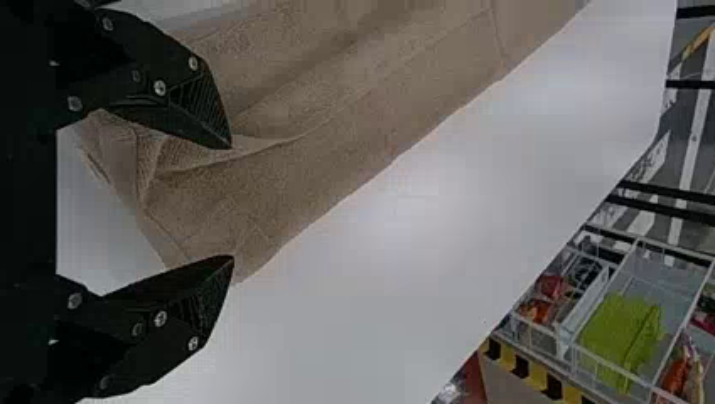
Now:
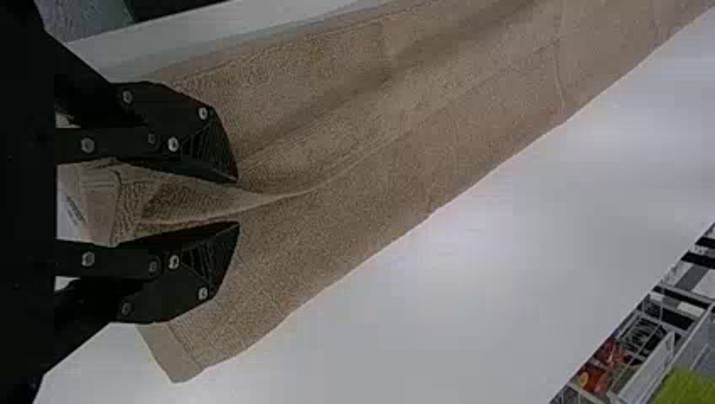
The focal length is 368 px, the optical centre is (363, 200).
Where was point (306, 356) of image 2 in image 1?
[295, 287]
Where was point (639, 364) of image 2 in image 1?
[579, 297]
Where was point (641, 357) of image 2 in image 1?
[581, 291]
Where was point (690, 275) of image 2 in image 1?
[626, 217]
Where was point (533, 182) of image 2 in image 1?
[479, 132]
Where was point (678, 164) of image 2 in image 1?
[603, 113]
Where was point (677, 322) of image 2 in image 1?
[610, 258]
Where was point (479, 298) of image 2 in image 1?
[438, 235]
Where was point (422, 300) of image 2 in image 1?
[389, 237]
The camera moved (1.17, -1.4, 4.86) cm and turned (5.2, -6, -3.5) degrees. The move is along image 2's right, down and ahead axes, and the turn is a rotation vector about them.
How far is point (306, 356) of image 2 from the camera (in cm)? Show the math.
In image 1: (295, 287)
Lens distortion: small
With the camera's turn undone = (295, 287) rotated by (-5.2, 6, 3.5) degrees = (327, 318)
Disparity in y = 318 - 356 = -38 px
Pixels from centre = 318 - 200 = 118 px
Depth = (focal length × move down - pixels from centre × move ahead) / disparity = (368 × (-1.4) - 118 × 4.86) / (-38) = (-515.2 - 573.48) / (-38) = -1088.68 / (-38) = 28.6 cm
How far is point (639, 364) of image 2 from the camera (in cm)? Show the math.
In image 1: (579, 297)
Lens distortion: small
With the camera's turn undone = (579, 297) rotated by (-5.2, 6, 3.5) degrees = (634, 358)
Disparity in y = 358 - 364 = -6 px, too small to triangulate
Depth by eye ≈ 178.3 cm
